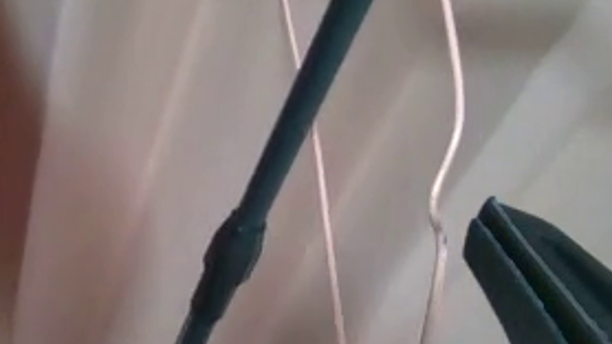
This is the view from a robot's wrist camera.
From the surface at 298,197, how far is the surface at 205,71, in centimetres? About 17.6 cm
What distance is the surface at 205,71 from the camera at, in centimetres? About 65.3 cm
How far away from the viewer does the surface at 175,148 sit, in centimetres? About 71.3 cm
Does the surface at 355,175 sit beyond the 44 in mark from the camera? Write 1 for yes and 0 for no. 0
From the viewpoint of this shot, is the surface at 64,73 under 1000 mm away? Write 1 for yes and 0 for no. 1
